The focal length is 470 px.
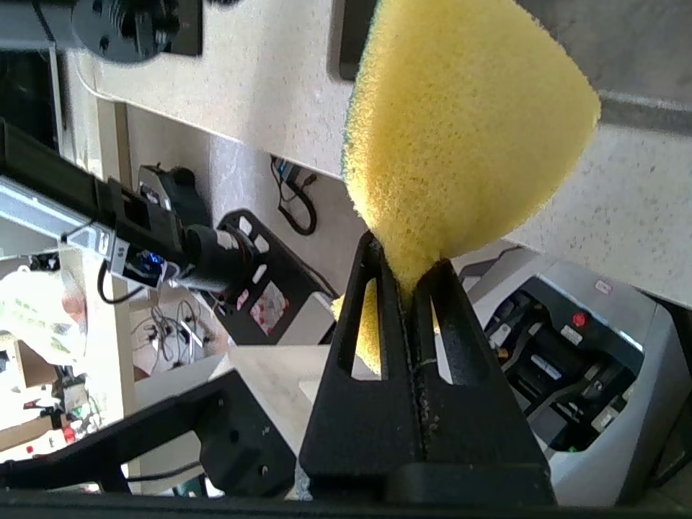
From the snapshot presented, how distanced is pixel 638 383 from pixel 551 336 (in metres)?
0.20

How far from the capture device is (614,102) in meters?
0.32

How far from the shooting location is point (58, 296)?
1.50 metres

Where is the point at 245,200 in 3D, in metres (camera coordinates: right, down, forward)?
(-0.502, -0.298, 2.329)

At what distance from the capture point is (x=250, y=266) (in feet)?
2.21

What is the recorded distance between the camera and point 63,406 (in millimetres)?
1737

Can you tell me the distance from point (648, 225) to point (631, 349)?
736 millimetres

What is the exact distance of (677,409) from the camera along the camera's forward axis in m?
0.87

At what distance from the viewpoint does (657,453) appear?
915mm

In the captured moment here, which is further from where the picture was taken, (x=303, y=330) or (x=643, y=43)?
(x=303, y=330)

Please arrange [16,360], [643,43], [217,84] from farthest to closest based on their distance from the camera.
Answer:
[16,360] > [217,84] > [643,43]

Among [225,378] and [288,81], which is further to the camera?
[288,81]

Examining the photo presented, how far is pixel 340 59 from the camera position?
50.8 cm

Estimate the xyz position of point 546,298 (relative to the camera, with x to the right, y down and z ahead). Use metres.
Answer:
(0.448, 0.086, 1.027)

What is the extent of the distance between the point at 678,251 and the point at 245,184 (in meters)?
2.17

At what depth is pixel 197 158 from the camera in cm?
263.2

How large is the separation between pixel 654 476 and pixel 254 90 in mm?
1062
